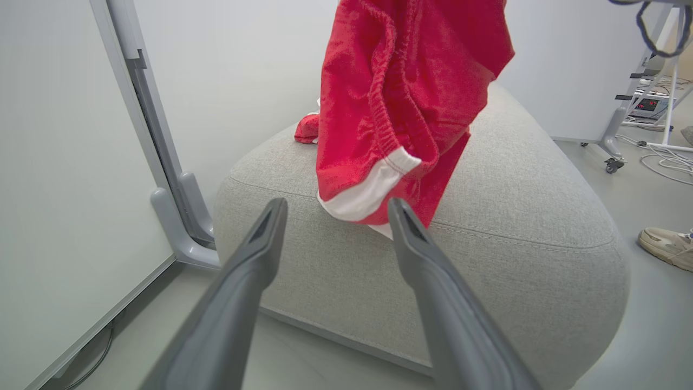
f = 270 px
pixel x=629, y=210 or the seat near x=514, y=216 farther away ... pixel x=629, y=210
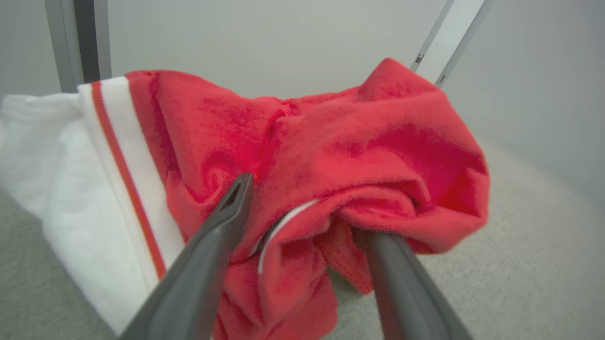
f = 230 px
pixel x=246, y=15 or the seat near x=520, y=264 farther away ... pixel x=246, y=15
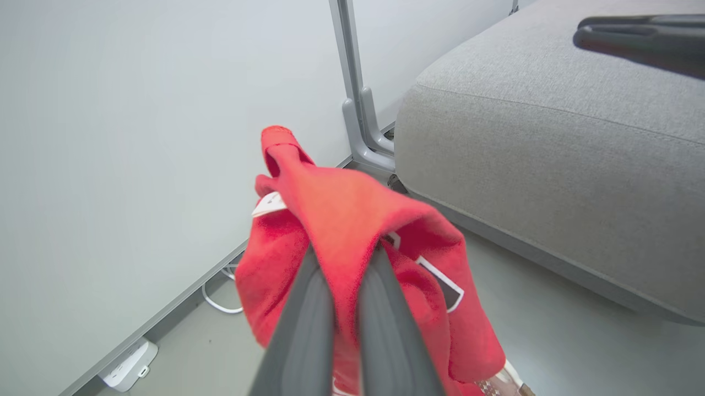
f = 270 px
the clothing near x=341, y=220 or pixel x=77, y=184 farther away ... pixel x=77, y=184
